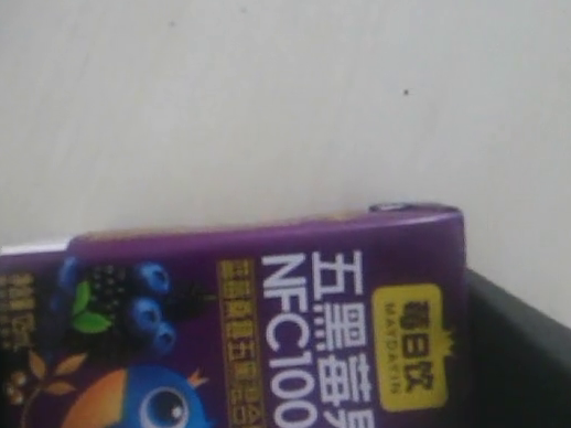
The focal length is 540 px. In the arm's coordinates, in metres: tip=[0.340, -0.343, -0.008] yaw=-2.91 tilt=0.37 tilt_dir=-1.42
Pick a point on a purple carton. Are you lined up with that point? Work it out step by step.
Purple carton: at (290, 353)
Spot straight below the gripper: (245, 349)
Error right in the picture ~ 0.006 m
Error up in the picture ~ 0.008 m
Picture right, in the arm's axes = (cos(yaw), sin(yaw)) = (cos(-2.91), sin(-2.91)) = (-0.973, -0.230)
Picture up, in the arm's axes = (-sin(yaw), cos(yaw)) = (0.230, -0.973)
Move = error right * picture right + error up * picture up = 0.006 * (-0.973, -0.230) + 0.008 * (0.230, -0.973) = (-0.004, -0.009) m
New position = tip + move = (0.340, -0.343) + (-0.004, -0.009) = (0.336, -0.352) m
Length of the move = sqrt((-0.004)**2 + (-0.009)**2) = 0.010 m
Lined up (within 0.02 m)? 0.010 < 0.02, so yes
